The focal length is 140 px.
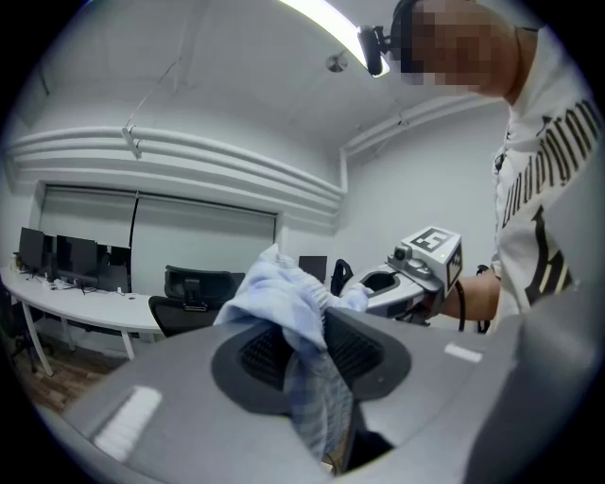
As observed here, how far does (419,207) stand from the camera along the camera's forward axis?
1.42 meters

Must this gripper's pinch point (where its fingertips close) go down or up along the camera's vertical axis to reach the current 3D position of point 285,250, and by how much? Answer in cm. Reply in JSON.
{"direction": "down", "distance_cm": 8.7}

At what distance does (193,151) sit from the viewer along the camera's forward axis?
3.064 feet

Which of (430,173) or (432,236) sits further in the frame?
(430,173)

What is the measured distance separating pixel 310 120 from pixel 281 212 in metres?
1.50

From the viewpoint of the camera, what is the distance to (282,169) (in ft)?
4.15

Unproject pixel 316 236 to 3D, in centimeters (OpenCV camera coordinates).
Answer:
(18.3, -5.4, 221.6)

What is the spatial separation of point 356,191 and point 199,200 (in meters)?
2.21

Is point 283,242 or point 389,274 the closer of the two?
point 389,274

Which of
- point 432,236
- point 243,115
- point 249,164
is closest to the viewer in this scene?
point 432,236

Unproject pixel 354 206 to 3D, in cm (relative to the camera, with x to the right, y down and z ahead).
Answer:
(78.6, -53.6, 216.5)

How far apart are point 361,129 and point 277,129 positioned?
4.126ft

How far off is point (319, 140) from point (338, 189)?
4.011 ft

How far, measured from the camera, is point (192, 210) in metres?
1.40

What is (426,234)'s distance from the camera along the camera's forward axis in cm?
18.9

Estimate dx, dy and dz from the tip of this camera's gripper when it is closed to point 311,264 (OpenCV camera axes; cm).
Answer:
(8.3, 26.1, 173.4)

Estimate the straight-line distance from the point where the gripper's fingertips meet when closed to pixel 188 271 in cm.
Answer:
60.2

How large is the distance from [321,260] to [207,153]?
6.074ft

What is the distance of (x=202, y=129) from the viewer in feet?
3.93

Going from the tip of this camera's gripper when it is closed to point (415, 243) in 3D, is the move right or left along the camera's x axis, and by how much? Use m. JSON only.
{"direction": "right", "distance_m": 0.162}

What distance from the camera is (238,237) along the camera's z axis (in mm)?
1719

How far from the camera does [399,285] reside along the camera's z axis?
6.25 inches

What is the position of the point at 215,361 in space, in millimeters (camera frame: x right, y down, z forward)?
(-41, 56, 47)

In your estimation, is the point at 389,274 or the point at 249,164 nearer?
the point at 389,274

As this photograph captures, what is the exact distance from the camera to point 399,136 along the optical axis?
1.58 m

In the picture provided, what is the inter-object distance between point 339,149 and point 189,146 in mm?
1882

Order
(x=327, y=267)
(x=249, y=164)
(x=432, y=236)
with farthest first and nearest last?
(x=327, y=267), (x=249, y=164), (x=432, y=236)
